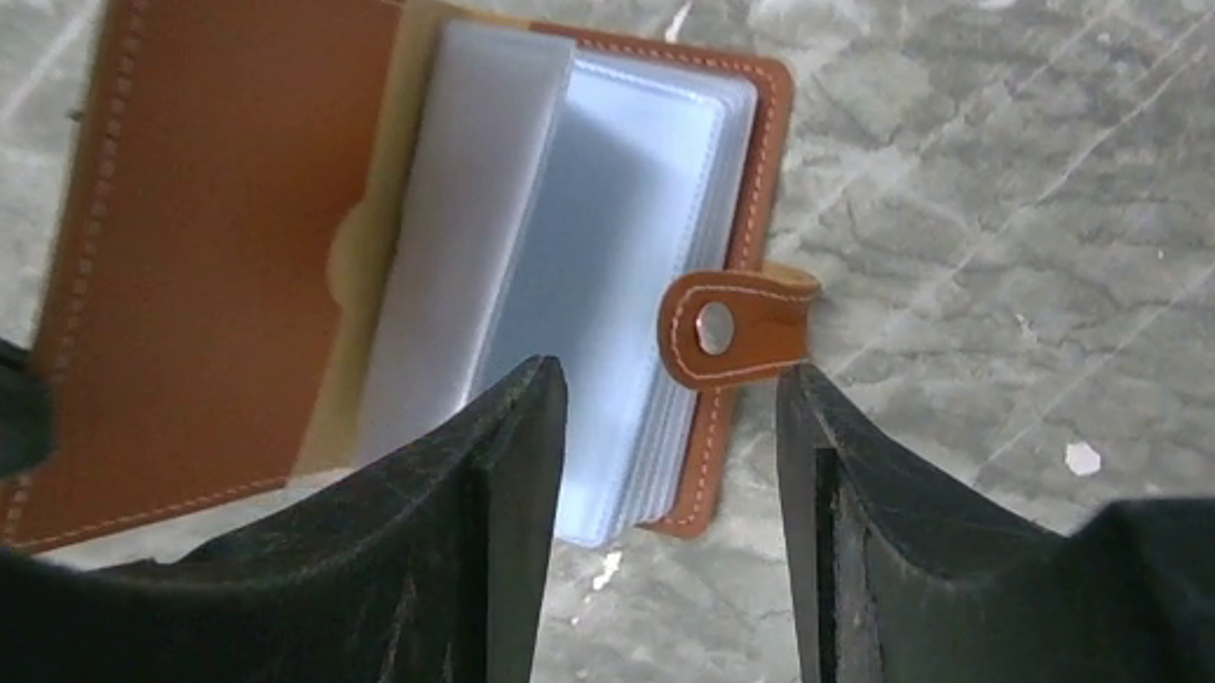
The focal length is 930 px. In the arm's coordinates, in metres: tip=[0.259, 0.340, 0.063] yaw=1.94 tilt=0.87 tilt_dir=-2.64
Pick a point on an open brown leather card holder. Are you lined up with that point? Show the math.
Open brown leather card holder: at (219, 228)
Where the gripper would land if it went straight down: (699, 361)
Gap right in the picture ≈ -0.074 m
Gap up in the picture ≈ 0.022 m
Picture right, in the arm's axes = (cos(yaw), sin(yaw)) = (cos(1.94), sin(1.94)) = (-0.361, 0.933)
Picture up, in the arm's axes = (-sin(yaw), cos(yaw)) = (-0.933, -0.361)
Move = gap right × picture right + gap up × picture up = -0.074 × (-0.361, 0.933) + 0.022 × (-0.933, -0.361) = (0.006, -0.077) m
Goal = tip + move = (0.259, 0.340) + (0.006, -0.077) = (0.265, 0.263) m
Distance to move = √(0.006² + (-0.077)²) = 0.077 m
Lined up (within 0.02 m)? 0.077 ≥ 0.02, so no
